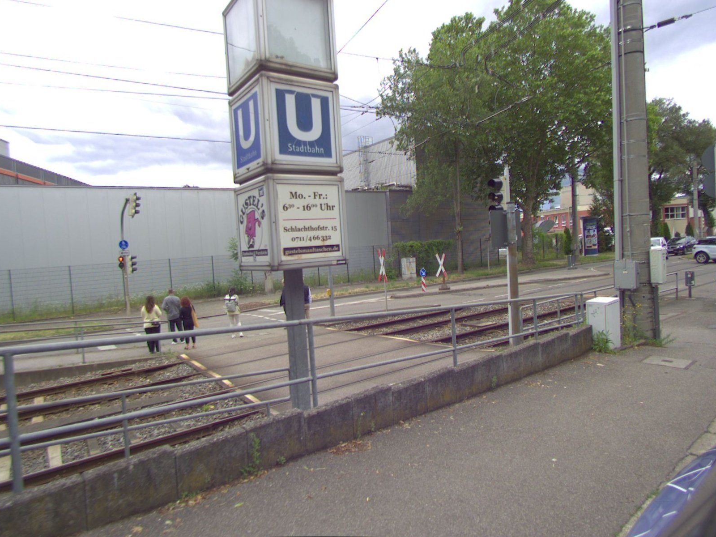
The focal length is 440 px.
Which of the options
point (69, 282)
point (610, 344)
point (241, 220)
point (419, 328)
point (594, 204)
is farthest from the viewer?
point (594, 204)

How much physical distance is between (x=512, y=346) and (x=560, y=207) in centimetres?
7533

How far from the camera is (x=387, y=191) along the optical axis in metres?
38.6

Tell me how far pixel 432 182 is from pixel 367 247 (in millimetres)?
7336

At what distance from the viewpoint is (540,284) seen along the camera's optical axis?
76.5 ft

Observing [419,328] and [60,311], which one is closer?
[419,328]

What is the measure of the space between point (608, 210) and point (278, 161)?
51.7 meters

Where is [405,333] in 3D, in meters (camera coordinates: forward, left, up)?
(13.18, -1.37, -1.84)

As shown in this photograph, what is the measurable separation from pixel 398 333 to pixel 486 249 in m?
35.3

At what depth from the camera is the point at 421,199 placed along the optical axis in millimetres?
34246

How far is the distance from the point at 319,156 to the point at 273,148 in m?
0.47

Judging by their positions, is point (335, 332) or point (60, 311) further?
point (60, 311)

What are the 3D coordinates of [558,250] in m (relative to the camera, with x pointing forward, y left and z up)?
(48.38, -20.91, 1.78)

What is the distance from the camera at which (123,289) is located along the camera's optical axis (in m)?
26.1

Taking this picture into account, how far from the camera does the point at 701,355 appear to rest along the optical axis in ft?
23.5

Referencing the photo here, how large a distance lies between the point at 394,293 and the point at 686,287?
1207 centimetres

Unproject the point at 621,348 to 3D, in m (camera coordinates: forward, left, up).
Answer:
(7.39, -4.15, -1.22)

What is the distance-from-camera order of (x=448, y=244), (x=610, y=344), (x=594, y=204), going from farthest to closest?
(x=594, y=204)
(x=448, y=244)
(x=610, y=344)

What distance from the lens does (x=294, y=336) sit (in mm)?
13366

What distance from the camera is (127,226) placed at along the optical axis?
26261 millimetres

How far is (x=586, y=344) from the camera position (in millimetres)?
7214

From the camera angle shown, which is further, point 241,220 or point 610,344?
point 610,344

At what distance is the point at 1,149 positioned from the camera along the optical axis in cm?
4198
